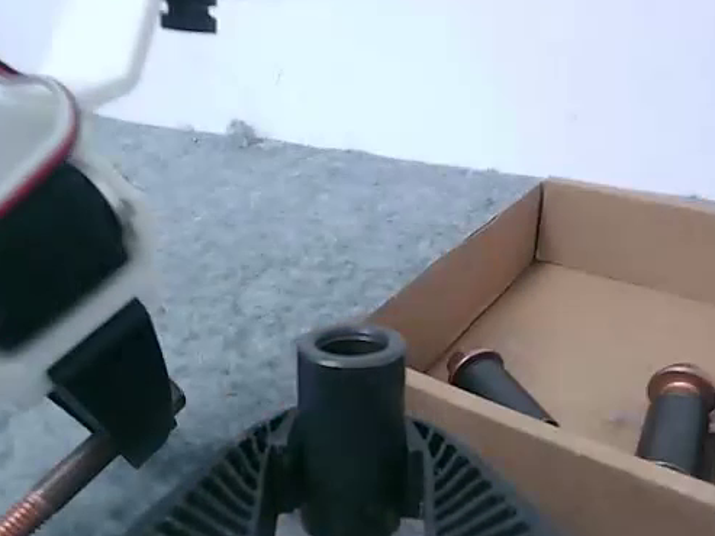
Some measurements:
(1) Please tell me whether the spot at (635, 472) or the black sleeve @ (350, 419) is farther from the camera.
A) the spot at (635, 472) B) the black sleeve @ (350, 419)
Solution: A
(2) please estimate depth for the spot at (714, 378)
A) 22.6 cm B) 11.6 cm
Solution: A
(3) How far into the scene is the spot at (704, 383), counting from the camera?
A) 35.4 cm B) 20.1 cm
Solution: B
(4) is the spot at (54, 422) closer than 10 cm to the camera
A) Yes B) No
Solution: B
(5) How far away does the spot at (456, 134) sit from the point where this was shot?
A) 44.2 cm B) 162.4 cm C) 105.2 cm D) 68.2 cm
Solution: A
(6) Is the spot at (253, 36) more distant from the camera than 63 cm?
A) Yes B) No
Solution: B
